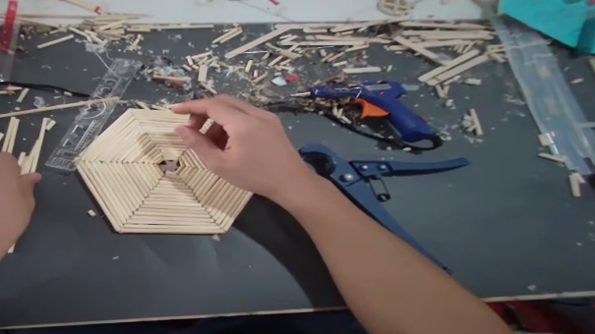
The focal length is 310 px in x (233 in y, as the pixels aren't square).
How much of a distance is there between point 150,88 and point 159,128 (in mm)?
80

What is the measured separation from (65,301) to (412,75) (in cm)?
52.0

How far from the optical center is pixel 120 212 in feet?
0.843

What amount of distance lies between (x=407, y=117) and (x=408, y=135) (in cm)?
2.6

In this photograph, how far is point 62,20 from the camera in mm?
336

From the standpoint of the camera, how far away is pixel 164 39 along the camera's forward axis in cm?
39.0

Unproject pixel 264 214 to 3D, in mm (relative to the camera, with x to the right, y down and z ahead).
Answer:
(-30, 62, 329)

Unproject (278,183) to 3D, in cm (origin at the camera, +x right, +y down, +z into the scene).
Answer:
(-1.5, 1.7, 27.5)

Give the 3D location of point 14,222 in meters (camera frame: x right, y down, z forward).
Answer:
(-0.184, 0.050, 0.159)

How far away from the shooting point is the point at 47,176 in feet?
0.816

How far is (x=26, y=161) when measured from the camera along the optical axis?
240 mm

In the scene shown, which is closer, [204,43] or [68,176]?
[68,176]

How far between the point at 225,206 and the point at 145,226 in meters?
0.083

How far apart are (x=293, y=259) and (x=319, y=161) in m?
0.139

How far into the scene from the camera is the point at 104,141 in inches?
11.11

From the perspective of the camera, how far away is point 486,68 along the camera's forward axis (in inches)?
21.96

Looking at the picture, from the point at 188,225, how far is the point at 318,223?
0.361 feet

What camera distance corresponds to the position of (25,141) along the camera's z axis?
0.820ft

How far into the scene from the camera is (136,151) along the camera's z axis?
0.954 ft
